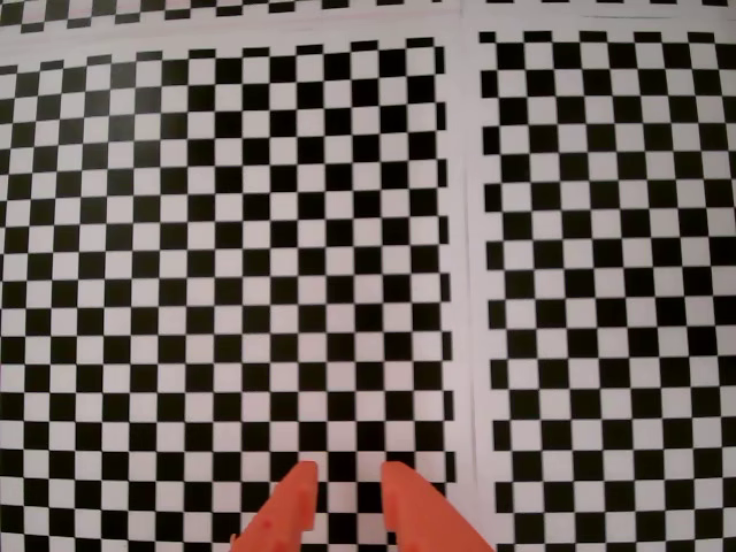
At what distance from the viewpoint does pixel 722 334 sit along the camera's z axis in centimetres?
9.8

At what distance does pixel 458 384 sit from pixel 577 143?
6.7cm

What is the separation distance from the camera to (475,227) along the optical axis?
3.95 inches

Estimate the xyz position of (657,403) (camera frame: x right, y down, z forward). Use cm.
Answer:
(7.2, 3.0, 9.8)

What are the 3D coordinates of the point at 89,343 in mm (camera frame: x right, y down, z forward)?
(-71, 16, 102)

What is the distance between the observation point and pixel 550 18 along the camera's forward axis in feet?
0.328

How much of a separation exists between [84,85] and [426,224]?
0.095 m

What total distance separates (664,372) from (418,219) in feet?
0.235

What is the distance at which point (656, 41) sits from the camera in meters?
0.100

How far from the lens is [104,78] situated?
0.337 ft

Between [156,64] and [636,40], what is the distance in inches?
4.82

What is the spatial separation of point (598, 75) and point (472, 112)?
3.3 cm

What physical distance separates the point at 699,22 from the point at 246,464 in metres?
0.162

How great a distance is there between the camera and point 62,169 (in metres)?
0.103

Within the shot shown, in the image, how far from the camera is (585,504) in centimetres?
9.9

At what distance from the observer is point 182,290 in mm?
102

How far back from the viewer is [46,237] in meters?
0.103

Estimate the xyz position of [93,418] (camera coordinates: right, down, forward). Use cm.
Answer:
(-7.0, 3.5, 10.2)
